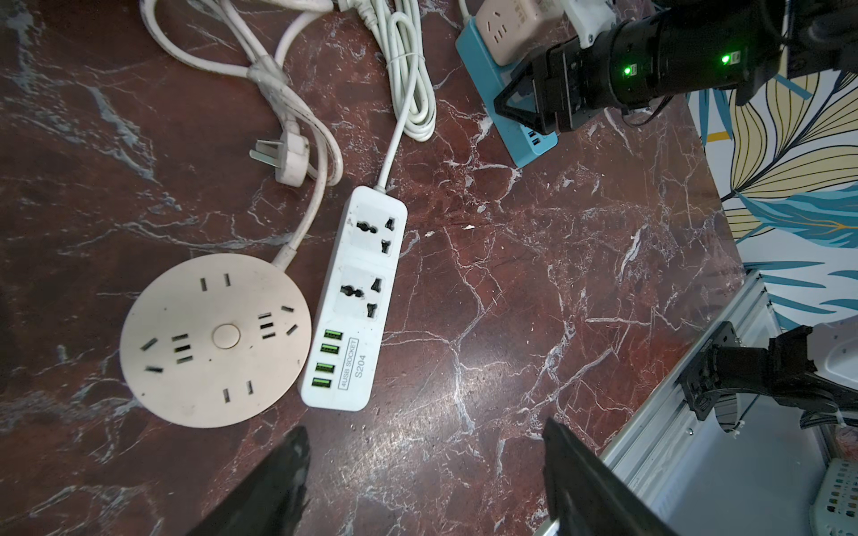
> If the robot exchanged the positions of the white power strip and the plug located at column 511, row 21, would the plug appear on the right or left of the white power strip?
left
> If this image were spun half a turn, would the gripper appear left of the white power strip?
yes
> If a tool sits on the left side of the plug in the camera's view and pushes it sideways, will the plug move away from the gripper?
yes
